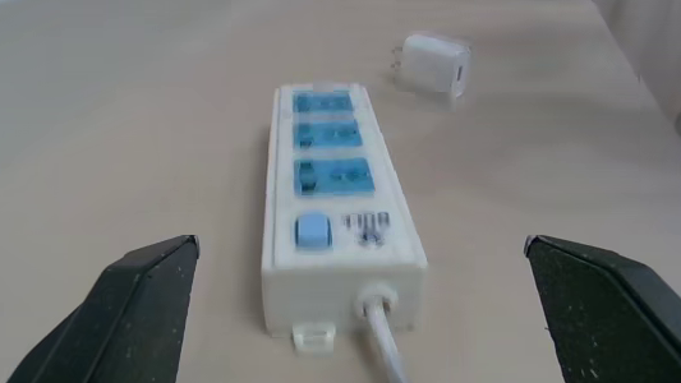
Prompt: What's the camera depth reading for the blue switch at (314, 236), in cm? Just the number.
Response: 16.9

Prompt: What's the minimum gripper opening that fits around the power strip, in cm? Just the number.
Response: 5.3

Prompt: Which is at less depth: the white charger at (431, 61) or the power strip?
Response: power strip

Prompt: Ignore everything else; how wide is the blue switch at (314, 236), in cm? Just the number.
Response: 1.2

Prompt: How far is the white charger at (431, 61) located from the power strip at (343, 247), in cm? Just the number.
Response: 23.1

